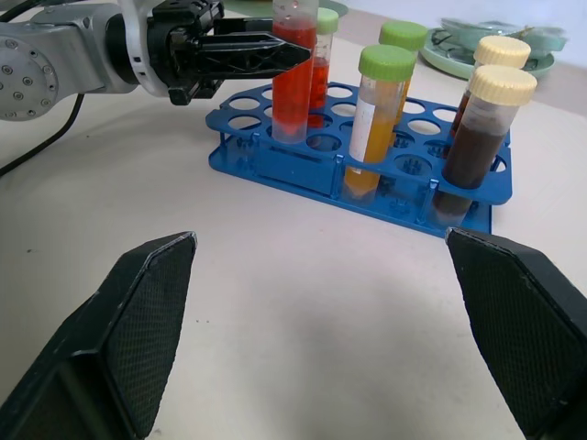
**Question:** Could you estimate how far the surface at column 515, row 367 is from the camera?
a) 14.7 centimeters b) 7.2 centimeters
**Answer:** b) 7.2 centimeters

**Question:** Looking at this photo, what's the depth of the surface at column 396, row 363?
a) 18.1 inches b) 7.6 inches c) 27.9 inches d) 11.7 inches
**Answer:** b) 7.6 inches

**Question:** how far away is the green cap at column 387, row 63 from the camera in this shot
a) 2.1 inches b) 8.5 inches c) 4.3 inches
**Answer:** b) 8.5 inches

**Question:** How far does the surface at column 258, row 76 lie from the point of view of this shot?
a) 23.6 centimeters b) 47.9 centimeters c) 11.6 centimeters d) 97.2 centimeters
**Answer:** a) 23.6 centimeters

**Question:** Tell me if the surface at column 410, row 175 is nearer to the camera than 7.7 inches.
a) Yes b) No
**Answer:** b) No

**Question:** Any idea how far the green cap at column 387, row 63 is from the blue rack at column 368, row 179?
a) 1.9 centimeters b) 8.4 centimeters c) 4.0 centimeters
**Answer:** b) 8.4 centimeters

